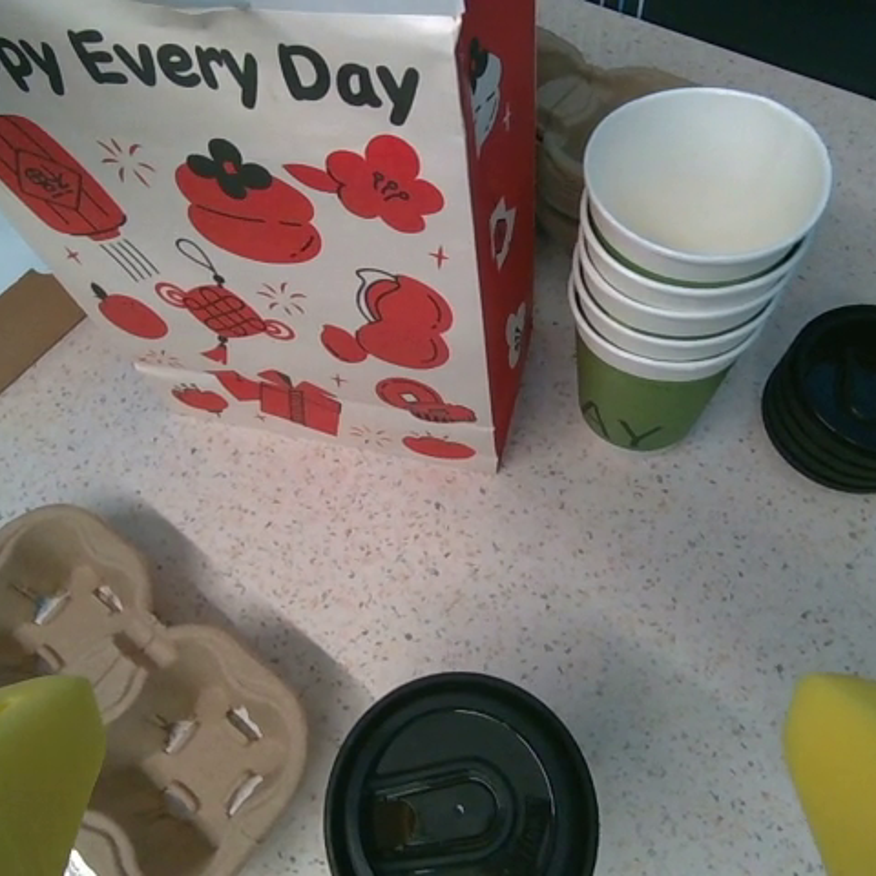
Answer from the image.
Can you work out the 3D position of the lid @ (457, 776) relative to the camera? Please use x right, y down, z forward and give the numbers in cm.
[0.9, 10.5, 22.6]

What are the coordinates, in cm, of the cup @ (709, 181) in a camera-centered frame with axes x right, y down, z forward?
[11.7, -11.1, 29.8]

